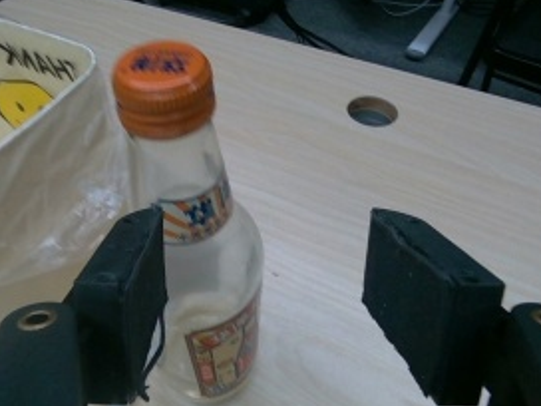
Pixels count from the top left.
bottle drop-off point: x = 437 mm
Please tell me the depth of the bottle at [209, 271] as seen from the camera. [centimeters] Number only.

15.6

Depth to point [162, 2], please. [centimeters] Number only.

183.2

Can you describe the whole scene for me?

A pale wood-grain tabletop holds a clear bottle with an orange cap and colorful labels, next to a whitish bag or container with a yellow cartoon print. Two black gripper fingers reach in from the bottom, and there's a round hole in the tabletop. Dark flooring, cables and what look like furniture legs are visible past the table edge.

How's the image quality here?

Soft, slightly blurry and grainy.

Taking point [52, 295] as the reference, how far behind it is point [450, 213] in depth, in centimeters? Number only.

9.9

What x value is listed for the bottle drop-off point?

The drop-off x is 437 mm.

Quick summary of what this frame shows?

A clear glass bottle with an orange cap stands on a light wood-grain table, with two dark gripper fingers in the foreground.

